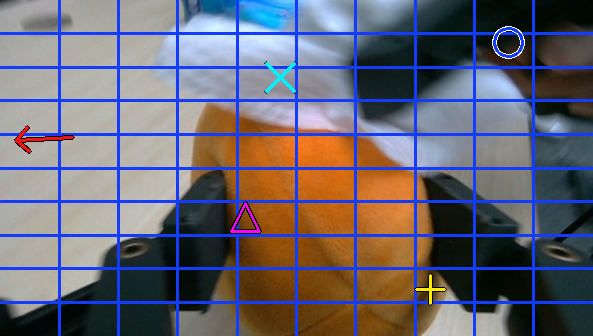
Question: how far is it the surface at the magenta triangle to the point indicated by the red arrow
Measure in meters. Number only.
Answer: 0.238

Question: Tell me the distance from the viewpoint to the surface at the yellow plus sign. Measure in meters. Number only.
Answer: 0.084

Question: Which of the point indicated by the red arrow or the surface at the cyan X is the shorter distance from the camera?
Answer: surface at the cyan X

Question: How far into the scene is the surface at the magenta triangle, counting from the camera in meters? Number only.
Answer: 0.079

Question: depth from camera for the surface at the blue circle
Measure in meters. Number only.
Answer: 0.086

